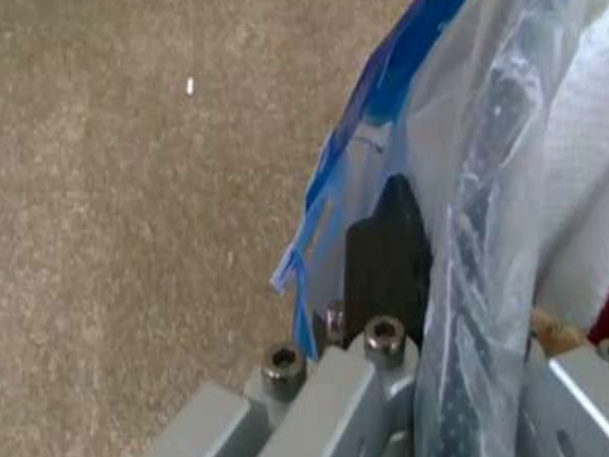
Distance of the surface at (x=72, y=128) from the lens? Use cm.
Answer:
40.6 cm.
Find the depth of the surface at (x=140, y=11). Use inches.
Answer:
About 17.3 in from the camera.
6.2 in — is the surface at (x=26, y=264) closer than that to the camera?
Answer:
nope
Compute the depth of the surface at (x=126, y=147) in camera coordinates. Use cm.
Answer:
It's about 40.6 cm away.
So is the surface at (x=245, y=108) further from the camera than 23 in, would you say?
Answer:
nope
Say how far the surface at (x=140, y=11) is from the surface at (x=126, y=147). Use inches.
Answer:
Looks like 3.8 in.
